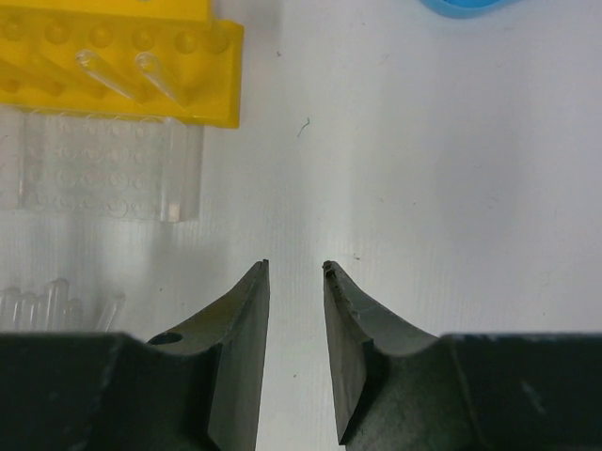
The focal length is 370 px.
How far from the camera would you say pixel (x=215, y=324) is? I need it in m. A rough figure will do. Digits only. 0.08
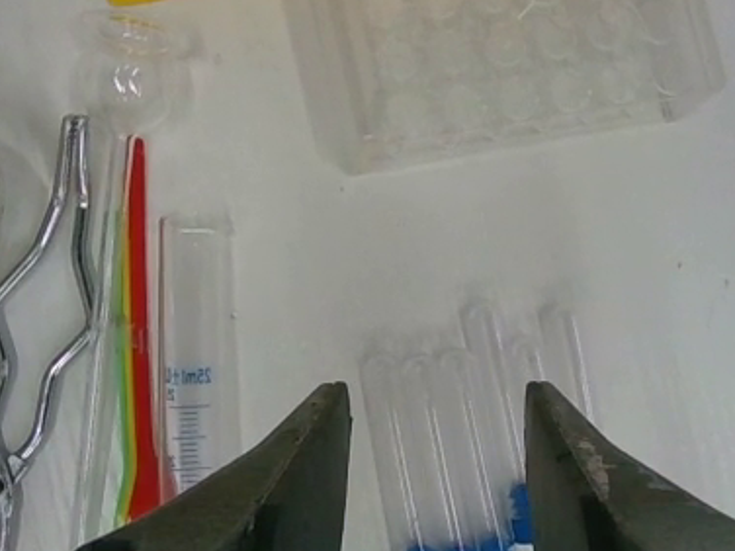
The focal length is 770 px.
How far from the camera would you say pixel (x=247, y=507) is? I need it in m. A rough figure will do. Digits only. 0.09
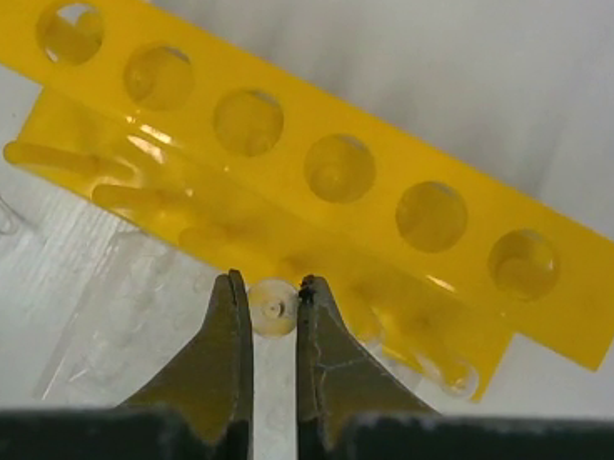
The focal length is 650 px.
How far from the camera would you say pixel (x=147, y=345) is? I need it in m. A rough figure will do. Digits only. 0.29
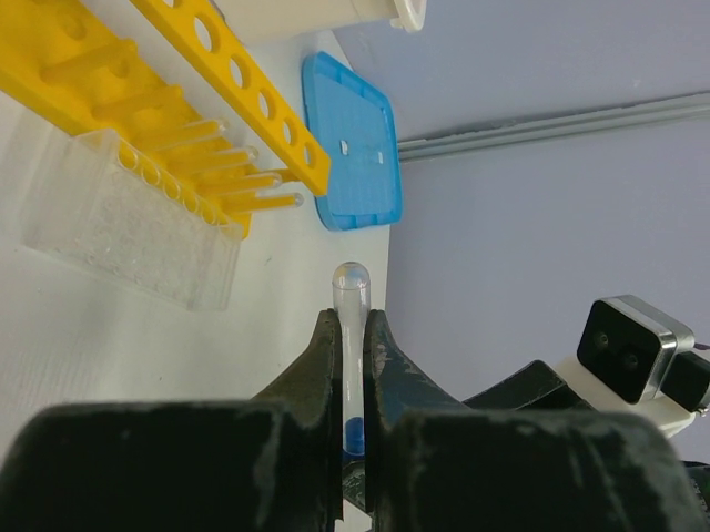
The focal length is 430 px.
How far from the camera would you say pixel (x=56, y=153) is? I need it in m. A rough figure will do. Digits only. 0.26
